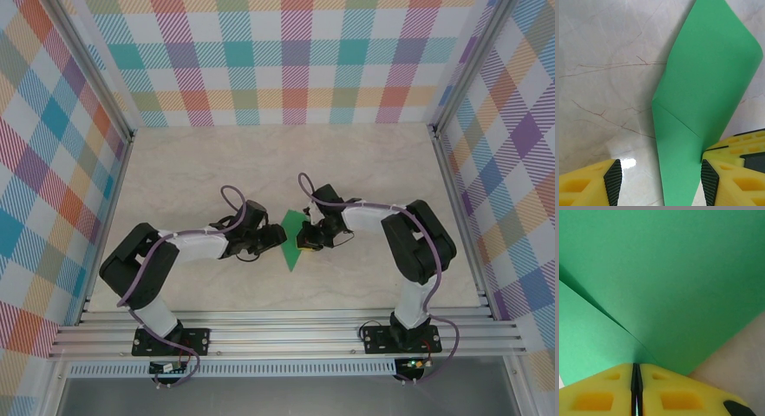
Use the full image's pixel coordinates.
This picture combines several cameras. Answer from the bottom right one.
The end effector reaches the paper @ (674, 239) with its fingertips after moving nine millimetres to the right, fifty-five millimetres up and six millimetres back.
